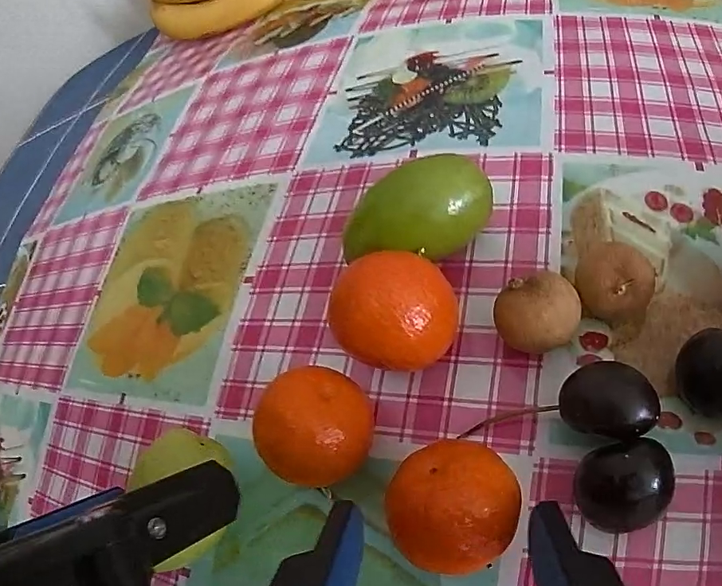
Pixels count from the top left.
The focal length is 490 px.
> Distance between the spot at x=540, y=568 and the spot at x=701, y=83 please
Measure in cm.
23.3 centimetres
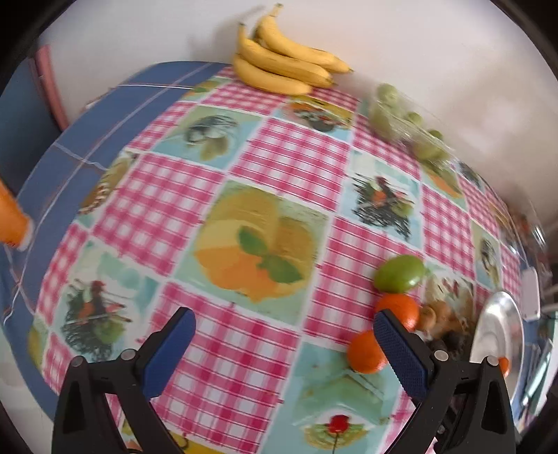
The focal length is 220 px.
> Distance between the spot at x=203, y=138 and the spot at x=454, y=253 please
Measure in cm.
37.6 centimetres
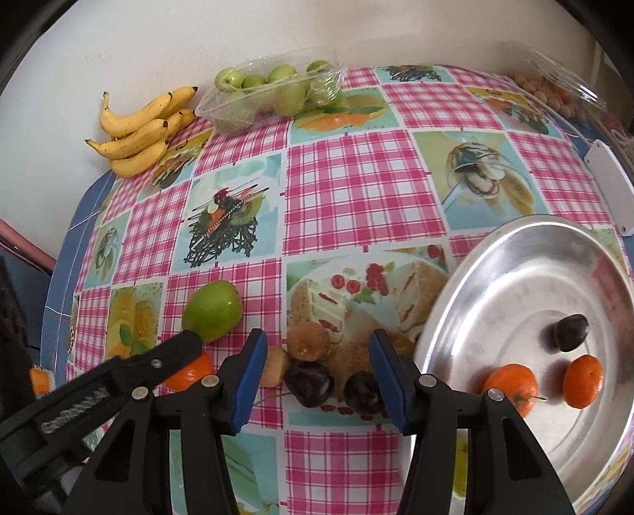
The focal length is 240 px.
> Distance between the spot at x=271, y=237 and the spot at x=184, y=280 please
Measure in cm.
9.3 centimetres
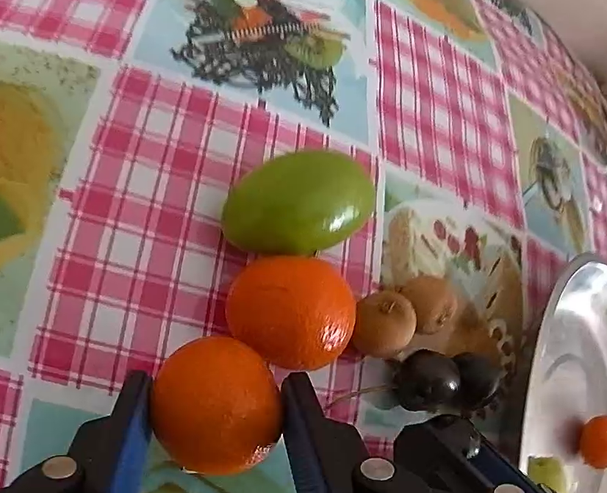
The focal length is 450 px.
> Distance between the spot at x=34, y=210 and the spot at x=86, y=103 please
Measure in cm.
4.7 centimetres
